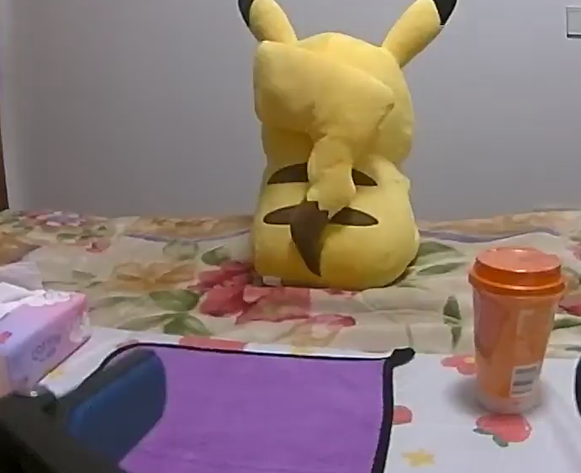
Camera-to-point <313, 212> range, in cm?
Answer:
approx. 83 cm
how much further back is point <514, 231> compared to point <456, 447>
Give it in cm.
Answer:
approx. 57 cm
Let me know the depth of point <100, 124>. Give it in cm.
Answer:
approx. 204 cm
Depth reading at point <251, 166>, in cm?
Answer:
approx. 197 cm
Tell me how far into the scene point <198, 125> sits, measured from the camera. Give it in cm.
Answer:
approx. 197 cm
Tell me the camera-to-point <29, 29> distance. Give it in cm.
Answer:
approx. 200 cm
